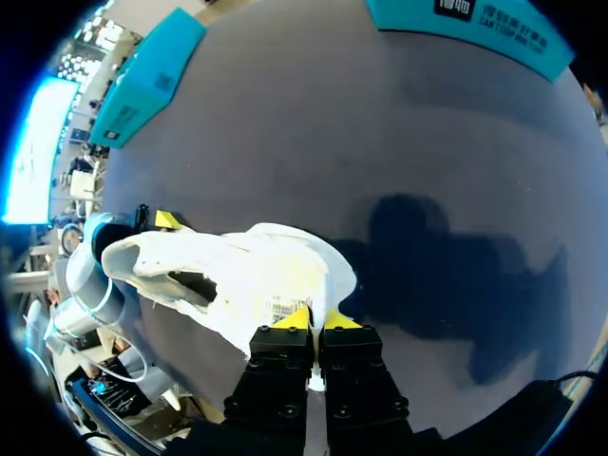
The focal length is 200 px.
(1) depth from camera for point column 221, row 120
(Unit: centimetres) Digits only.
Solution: 21.7
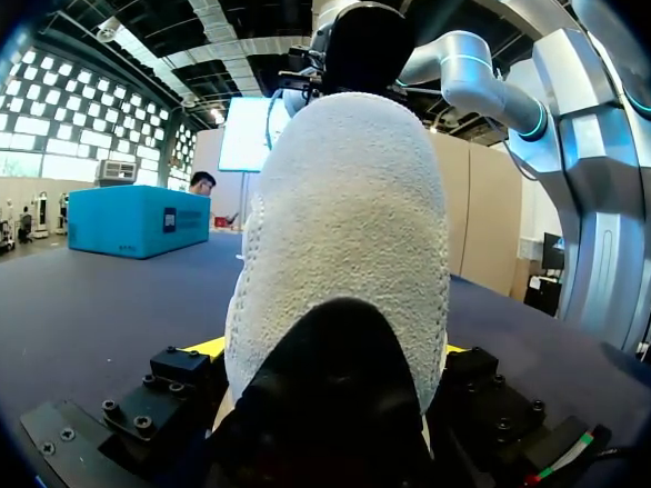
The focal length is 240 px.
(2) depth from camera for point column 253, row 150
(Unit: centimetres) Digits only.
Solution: 164.0
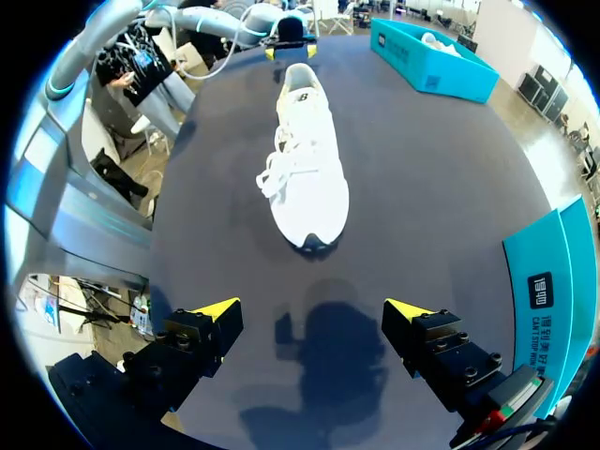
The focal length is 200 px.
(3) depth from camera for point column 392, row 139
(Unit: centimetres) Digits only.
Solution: 31.1
